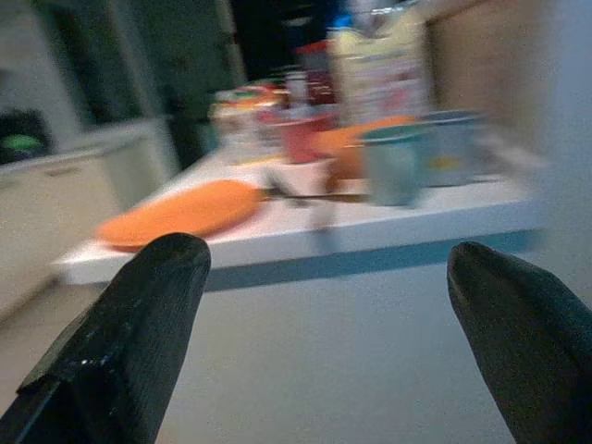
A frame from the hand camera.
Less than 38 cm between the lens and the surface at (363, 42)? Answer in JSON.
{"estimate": false}
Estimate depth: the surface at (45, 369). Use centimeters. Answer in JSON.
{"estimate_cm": 5.7}
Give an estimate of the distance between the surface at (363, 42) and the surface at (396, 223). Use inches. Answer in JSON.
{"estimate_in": 17.0}
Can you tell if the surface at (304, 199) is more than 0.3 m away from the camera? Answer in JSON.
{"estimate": true}
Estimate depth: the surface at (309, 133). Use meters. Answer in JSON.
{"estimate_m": 0.781}
